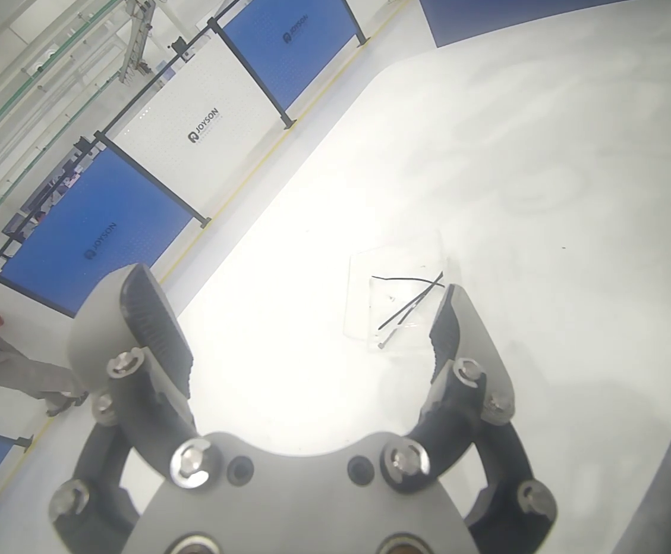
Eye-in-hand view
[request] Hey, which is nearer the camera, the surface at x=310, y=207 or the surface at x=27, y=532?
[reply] the surface at x=310, y=207
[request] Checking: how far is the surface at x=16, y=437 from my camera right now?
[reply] around 7.6 feet
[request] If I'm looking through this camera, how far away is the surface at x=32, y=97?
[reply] around 10.1 feet
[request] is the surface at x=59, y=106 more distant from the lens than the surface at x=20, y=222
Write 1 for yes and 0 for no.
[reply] 1
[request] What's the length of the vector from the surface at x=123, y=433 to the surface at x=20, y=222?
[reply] around 14.9 feet
